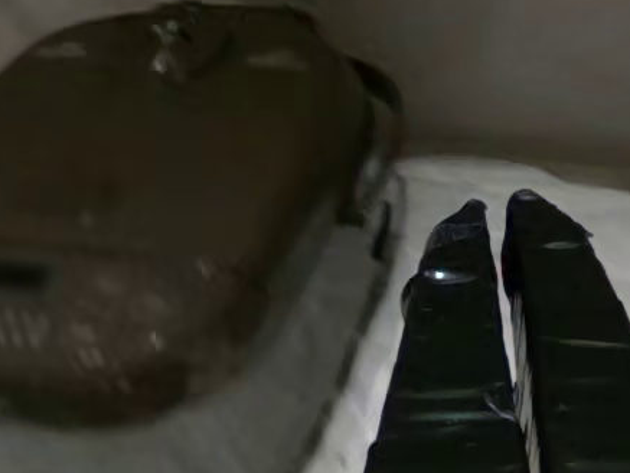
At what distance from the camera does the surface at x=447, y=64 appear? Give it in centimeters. 77.5
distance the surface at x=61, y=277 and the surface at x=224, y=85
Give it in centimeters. 16.8
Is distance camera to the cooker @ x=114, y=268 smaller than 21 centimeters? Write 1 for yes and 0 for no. 0
